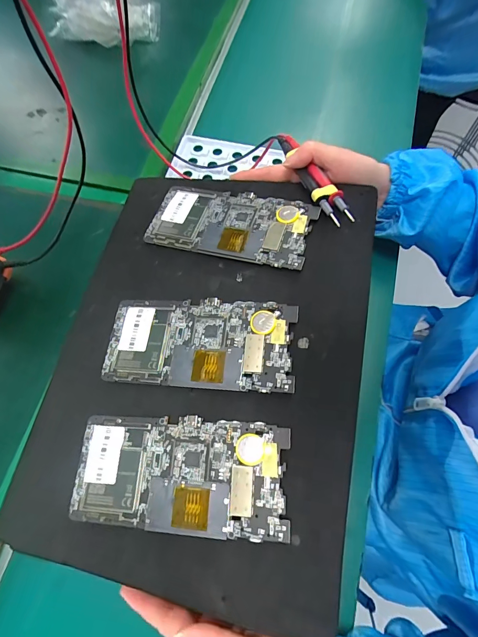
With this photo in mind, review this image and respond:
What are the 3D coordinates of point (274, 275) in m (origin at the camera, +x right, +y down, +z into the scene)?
(0.031, -0.037, 0.294)

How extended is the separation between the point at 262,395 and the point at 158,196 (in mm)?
236

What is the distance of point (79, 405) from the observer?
0.28m

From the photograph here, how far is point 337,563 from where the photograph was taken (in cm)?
21.6

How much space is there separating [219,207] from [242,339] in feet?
0.47

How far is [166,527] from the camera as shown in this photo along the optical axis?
22.8 centimetres

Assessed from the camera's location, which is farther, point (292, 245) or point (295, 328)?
point (292, 245)

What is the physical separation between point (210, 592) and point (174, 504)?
0.06 metres

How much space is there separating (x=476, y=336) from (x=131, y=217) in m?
0.34

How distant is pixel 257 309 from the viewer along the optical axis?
0.916 ft

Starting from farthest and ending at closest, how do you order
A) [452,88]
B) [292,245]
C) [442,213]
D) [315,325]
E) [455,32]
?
[452,88] → [455,32] → [442,213] → [292,245] → [315,325]

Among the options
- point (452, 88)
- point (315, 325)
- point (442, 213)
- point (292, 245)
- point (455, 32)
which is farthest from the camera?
point (452, 88)

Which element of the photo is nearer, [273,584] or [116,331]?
[273,584]

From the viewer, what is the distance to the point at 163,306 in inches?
11.64

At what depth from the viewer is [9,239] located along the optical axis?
43.5 centimetres

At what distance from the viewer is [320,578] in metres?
0.21

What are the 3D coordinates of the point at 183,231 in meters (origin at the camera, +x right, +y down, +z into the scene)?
(-0.053, -0.083, 0.327)

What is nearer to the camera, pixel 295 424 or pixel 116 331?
pixel 295 424

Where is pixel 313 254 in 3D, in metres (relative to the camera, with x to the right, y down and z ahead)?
(0.063, -0.054, 0.291)

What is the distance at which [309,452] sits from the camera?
0.23 m

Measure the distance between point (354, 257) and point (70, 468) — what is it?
11.04 inches

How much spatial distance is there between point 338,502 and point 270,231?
0.22 metres

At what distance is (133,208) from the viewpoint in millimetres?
364
